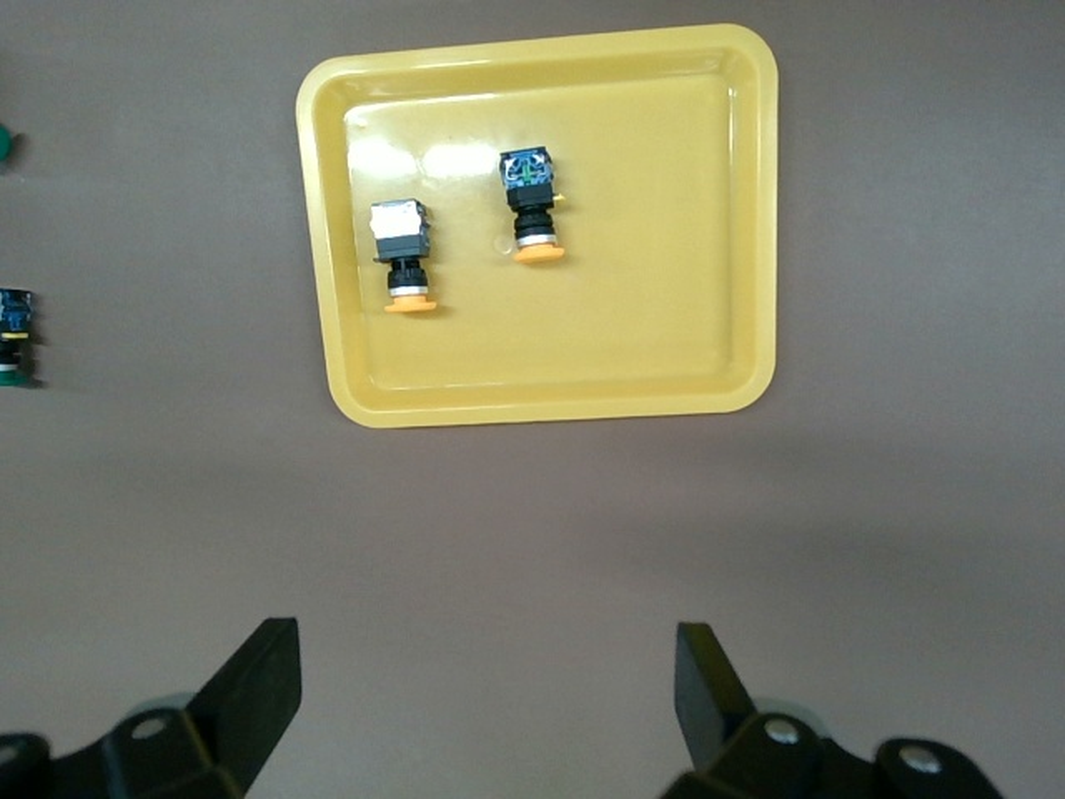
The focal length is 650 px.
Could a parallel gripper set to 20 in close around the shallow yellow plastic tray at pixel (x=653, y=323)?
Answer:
yes
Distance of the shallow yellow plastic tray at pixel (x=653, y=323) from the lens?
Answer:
49.8 cm
